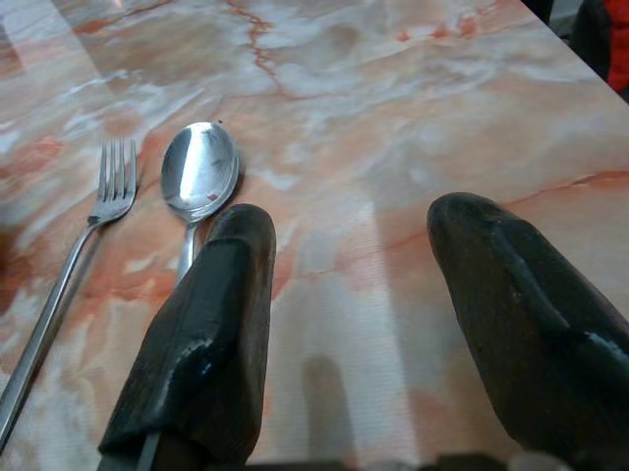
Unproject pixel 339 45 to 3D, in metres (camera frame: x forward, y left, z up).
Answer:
(0.285, -0.018, 0.135)

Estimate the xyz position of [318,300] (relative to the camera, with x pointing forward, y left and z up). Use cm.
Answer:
(14.4, -0.2, -2.6)

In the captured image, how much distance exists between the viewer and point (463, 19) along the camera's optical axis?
0.870 feet

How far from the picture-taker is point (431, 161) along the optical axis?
0.179 metres

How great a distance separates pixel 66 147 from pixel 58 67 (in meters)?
0.211

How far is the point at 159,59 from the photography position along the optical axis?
1.195 ft

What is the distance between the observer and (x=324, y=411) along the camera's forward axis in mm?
119

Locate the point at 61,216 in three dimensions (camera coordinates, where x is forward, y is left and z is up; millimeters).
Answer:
(228, 147, 8)

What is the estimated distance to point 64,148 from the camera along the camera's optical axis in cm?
28.9

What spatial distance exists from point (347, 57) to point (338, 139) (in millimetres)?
96

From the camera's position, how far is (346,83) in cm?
24.5

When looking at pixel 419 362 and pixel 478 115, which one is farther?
pixel 478 115

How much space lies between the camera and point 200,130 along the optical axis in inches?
7.99

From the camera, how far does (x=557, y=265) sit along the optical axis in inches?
2.54

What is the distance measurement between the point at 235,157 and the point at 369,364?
0.125 m

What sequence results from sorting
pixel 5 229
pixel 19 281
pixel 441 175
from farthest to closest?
pixel 5 229 > pixel 19 281 > pixel 441 175

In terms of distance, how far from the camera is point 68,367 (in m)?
0.154

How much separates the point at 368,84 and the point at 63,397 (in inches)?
8.53

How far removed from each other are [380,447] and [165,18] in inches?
19.79

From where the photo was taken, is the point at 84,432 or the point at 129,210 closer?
the point at 84,432

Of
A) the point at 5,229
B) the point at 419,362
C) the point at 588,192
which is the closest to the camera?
the point at 419,362

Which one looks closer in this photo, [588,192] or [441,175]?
[588,192]

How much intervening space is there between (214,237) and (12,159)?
31.1 centimetres
